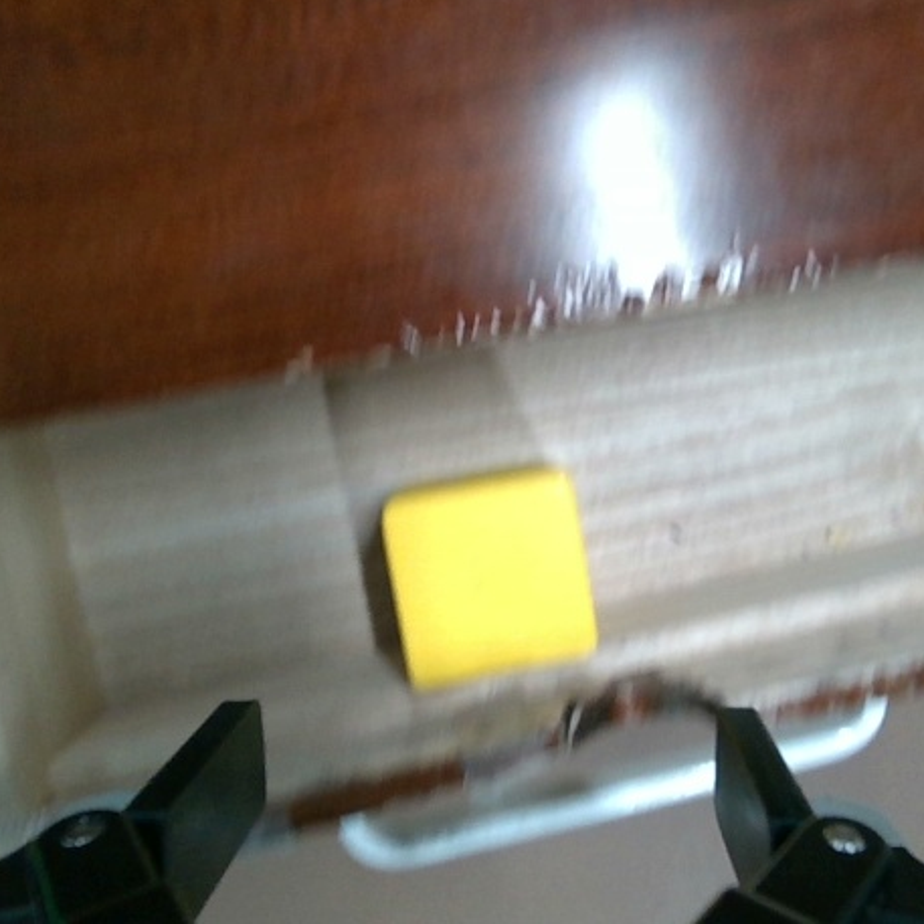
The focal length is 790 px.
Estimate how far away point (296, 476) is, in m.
0.243
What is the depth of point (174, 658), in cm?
24.1
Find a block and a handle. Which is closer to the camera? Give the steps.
Block: at (488, 575), depth ≈ 20.1 cm
Handle: at (605, 805), depth ≈ 22.8 cm
Compare the depths: 20.1 < 22.8
Closer to the camera: block
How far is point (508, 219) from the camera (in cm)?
16.0
